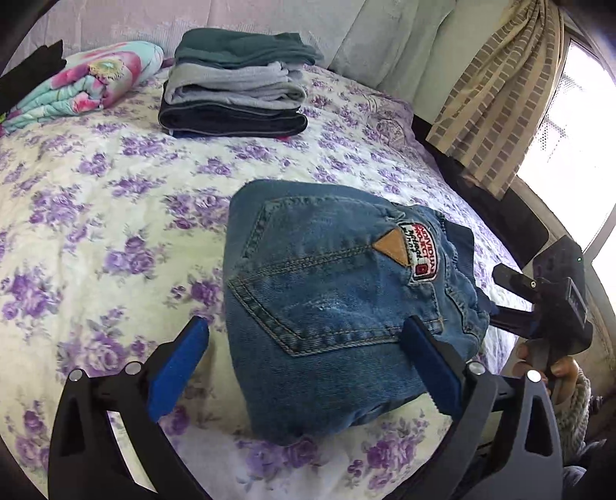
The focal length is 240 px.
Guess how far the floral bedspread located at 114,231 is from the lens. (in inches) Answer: Roughly 5.8 in.
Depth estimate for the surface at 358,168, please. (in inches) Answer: 17.5 in or so.
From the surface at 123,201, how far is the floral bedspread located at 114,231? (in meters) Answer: Close to 0.042 m.
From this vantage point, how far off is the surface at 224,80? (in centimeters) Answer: Depth: 26.3 cm.
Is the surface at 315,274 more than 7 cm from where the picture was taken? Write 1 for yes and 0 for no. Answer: 1
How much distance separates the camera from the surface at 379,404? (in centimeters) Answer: 8.9 cm, roughly.
